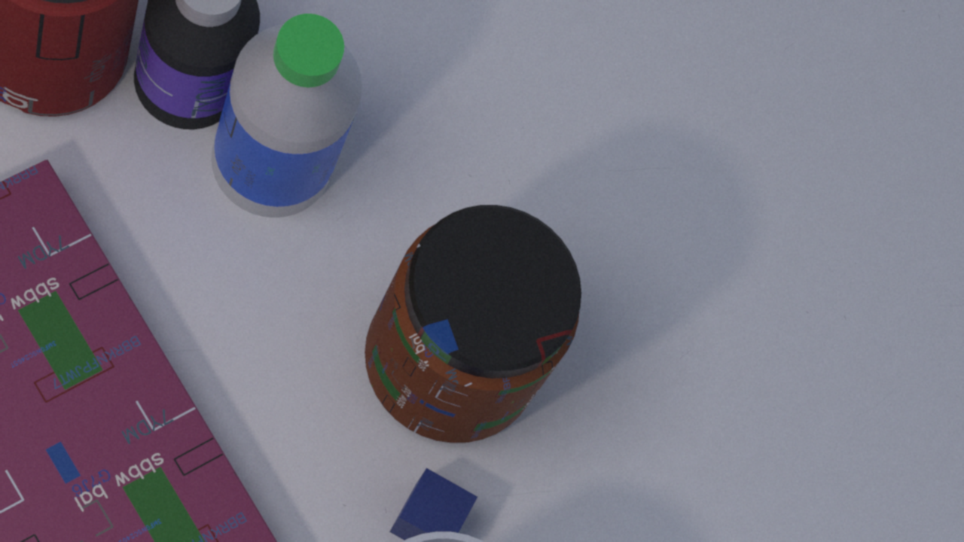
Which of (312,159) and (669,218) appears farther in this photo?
(669,218)

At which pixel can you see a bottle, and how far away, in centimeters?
[286,117], 121.8 centimeters

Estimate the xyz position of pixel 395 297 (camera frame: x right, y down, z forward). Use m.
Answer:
(-0.038, 0.012, 1.215)

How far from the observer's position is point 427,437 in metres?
1.286

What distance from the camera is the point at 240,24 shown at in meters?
1.249

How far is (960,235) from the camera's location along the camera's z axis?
54.53 inches

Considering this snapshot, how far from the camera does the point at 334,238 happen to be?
4.323 feet

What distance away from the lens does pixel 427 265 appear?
120.2 cm

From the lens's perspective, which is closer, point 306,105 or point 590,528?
point 306,105

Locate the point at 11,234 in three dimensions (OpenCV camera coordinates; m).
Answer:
(-0.217, -0.017, 1.255)

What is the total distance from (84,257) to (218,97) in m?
0.102

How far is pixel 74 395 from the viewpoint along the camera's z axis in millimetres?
1235

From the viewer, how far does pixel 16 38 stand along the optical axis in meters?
1.227

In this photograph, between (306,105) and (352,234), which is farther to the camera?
(352,234)

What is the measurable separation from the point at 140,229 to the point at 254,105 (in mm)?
113

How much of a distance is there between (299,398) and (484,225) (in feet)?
0.457

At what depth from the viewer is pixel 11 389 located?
4.037 feet

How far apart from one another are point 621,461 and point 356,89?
226mm
